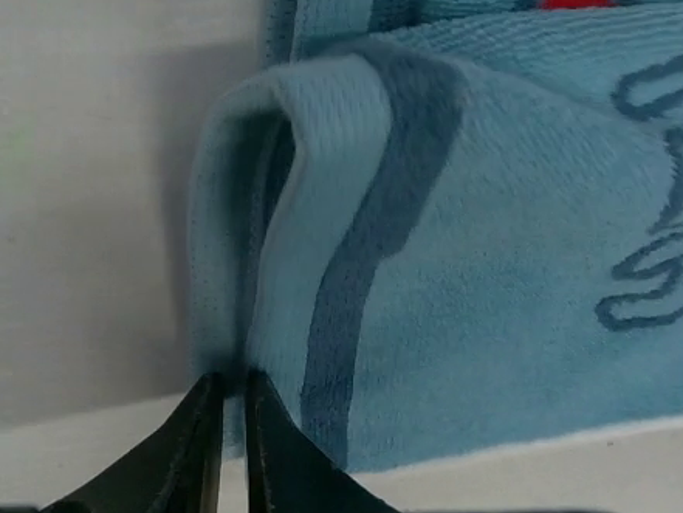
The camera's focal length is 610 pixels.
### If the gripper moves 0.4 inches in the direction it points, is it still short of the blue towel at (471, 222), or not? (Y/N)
Y

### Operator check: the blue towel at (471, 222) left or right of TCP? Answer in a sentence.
Aligning the TCP with the blue towel at (471, 222) requires a shift to the right.

